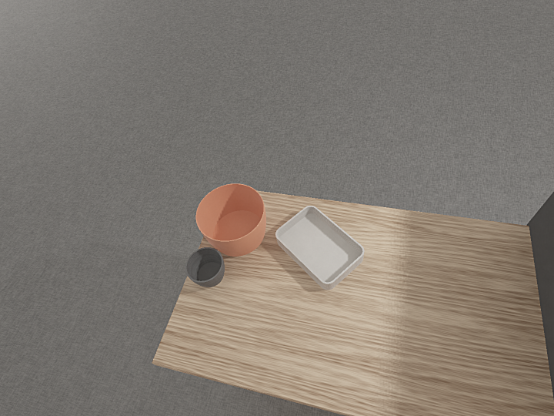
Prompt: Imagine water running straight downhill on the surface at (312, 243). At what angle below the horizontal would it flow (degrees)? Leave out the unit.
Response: 0

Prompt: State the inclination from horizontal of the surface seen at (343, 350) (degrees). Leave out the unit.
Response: 0

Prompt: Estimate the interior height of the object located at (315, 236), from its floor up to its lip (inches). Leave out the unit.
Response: 1.6

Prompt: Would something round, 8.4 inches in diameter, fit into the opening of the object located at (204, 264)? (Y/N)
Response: N.

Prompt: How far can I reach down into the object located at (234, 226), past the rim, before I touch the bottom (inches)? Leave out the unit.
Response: 4.7

